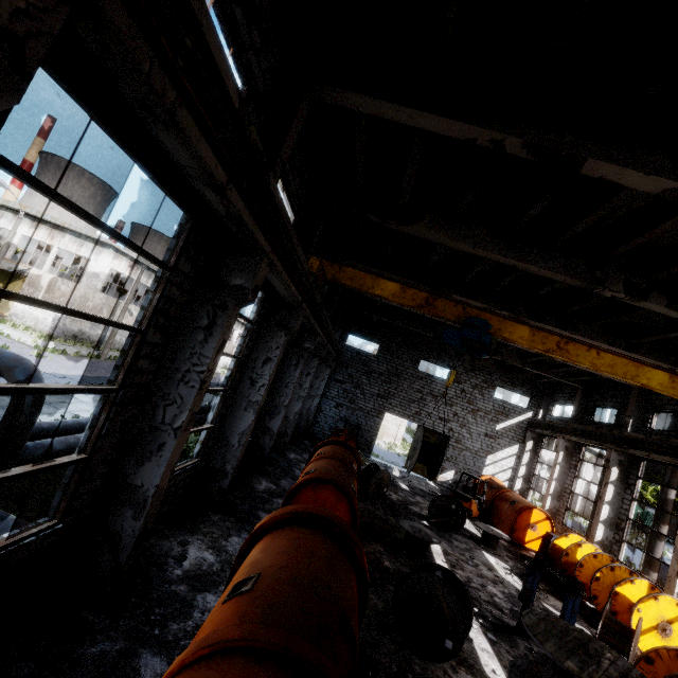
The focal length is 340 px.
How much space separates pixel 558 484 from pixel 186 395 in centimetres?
2468

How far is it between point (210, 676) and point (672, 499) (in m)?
22.2

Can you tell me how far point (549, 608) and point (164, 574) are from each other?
41.6 feet

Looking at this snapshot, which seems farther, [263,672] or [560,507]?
[560,507]

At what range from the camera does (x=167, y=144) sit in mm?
3660

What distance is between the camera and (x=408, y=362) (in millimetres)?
28203

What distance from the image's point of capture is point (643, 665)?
7.54 metres

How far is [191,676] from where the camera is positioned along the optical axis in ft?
9.73

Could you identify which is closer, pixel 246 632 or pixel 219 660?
pixel 219 660

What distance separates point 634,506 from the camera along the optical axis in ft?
55.3

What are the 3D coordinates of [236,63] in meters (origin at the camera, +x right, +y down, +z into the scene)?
(-1.64, -4.44, 5.45)

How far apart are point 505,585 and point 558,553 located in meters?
4.39

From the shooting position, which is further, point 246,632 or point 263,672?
point 246,632

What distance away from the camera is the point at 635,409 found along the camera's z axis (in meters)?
18.0

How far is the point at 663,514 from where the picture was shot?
53.1ft

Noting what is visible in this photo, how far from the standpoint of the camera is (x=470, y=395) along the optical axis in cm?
2755

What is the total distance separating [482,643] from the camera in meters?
8.33

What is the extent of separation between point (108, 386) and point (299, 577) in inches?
152

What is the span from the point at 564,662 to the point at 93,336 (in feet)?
131

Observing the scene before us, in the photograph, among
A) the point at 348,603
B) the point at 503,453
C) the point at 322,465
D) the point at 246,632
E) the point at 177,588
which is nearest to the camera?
the point at 246,632

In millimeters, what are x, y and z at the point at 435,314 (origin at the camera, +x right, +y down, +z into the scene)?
(3326, -854, 11633)

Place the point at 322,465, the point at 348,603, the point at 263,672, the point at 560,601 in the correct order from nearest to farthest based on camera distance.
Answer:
the point at 263,672 → the point at 348,603 → the point at 322,465 → the point at 560,601

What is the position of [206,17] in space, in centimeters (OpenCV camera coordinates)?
(-121, -293, 309)
